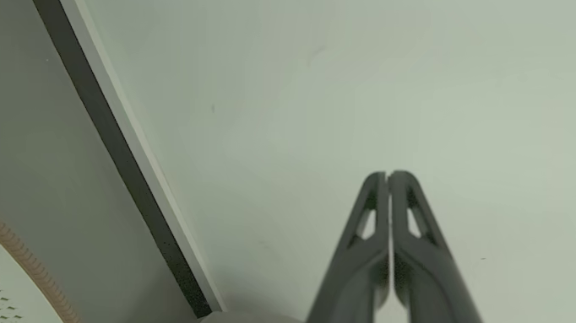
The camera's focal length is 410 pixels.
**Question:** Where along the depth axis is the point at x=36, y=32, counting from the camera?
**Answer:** Around 63.1 centimeters.

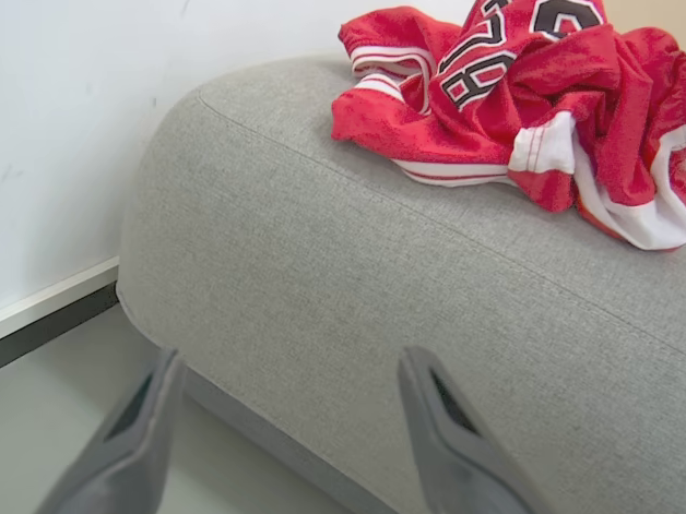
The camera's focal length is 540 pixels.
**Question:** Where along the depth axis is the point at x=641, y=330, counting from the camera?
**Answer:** Around 34.4 centimeters.

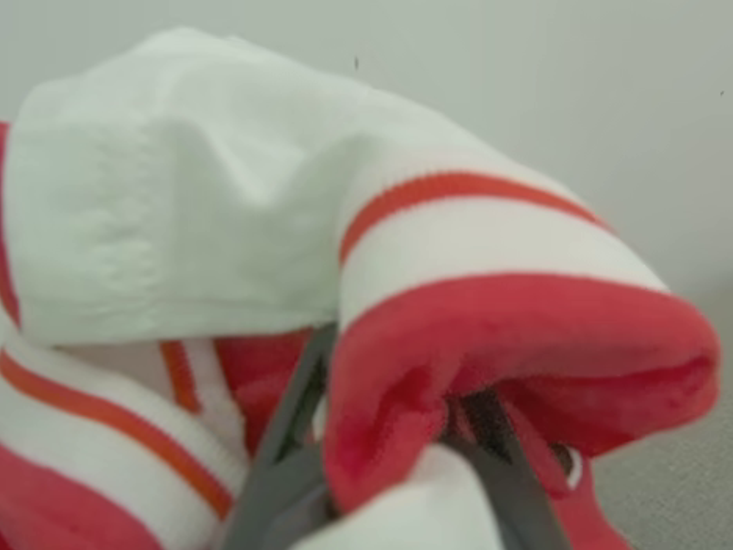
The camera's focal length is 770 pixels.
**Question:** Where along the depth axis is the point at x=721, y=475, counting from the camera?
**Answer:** Around 54.9 centimeters.

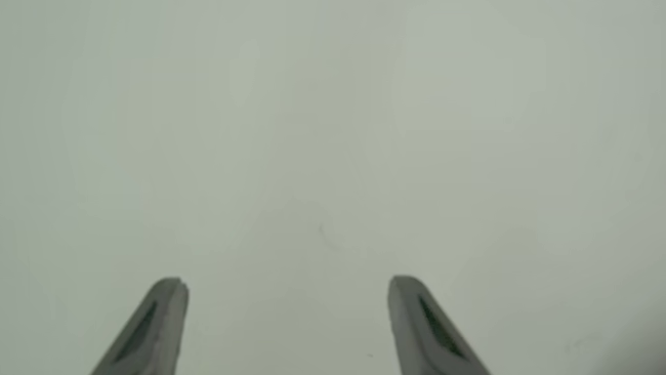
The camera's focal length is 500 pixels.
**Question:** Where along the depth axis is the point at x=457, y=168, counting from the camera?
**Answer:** Around 59.9 centimeters.

